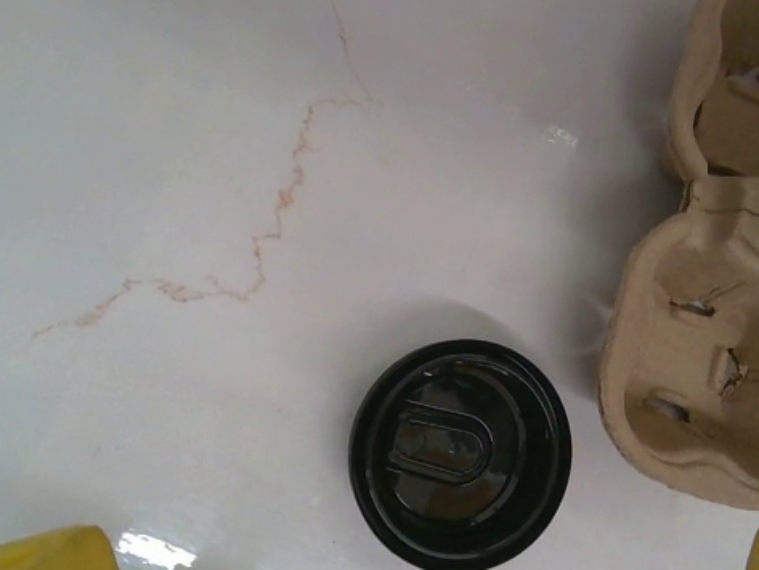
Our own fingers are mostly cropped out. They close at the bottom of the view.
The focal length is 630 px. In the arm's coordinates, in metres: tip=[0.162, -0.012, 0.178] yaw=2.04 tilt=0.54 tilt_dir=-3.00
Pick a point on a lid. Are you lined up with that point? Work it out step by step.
Lid: pixel (459, 435)
Where the gripper would land: (357, 439)
Error right in the image ≈ 0.042 m
Error up in the image ≈ -0.001 m
Image right, in the arm's axes = (cos(yaw), sin(yaw)) = (cos(2.04), sin(2.04)) = (-0.452, 0.892)
Image up, in the arm's axes = (-sin(yaw), cos(yaw)) = (-0.892, -0.452)
Move = error right · image right + error up · image up = 0.042 · (-0.452, 0.892) + (-0.001) · (-0.892, -0.452) = (-0.018, 0.038) m
Target = tip + move = (0.162, -0.012) + (-0.018, 0.038) = (0.144, 0.026) m
Length of the move = √((-0.018)² + 0.038²) = 0.042 m
Lined up (within 0.02 m)? 0.042 ≥ 0.02, so no
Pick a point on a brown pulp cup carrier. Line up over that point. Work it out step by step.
Brown pulp cup carrier: pixel (727, 402)
Where the gripper would land: (357, 439)
Error right in the image ≈ 0.164 m
Error up in the image ≈ 0.009 m
Image right, in the arm's axes = (cos(yaw), sin(yaw)) = (cos(2.04), sin(2.04)) = (-0.452, 0.892)
Image up, in the arm's axes = (-sin(yaw), cos(yaw)) = (-0.892, -0.452)
Move = error right · image right + error up · image up = 0.164 · (-0.452, 0.892) + 0.009 · (-0.892, -0.452) = (-0.082, 0.142) m
Target = tip + move = (0.162, -0.012) + (-0.082, 0.142) = (0.080, 0.130) m
Length of the move = √((-0.082)² + 0.142²) = 0.164 m
Lined up before the move (within 0.02 m)? 0.164 ≥ 0.02, so no
